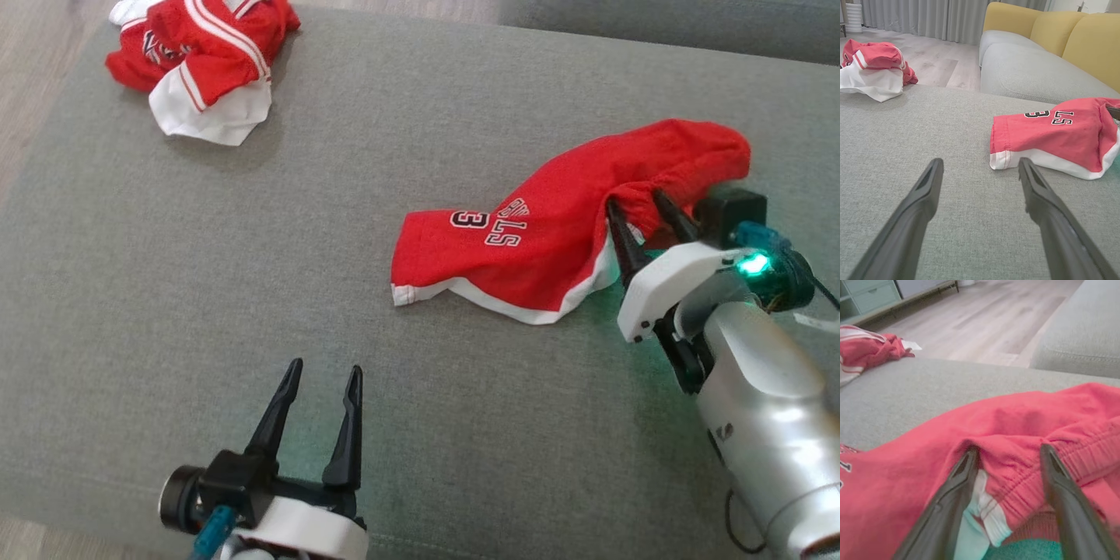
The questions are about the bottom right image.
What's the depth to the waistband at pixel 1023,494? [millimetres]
87 millimetres.
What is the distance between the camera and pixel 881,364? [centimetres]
40.4 centimetres.
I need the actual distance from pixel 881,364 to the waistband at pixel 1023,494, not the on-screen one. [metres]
0.404 metres.
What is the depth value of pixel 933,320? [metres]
1.936 metres.
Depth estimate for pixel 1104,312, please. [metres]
0.409 metres.
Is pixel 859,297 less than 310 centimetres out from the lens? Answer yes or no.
Yes.
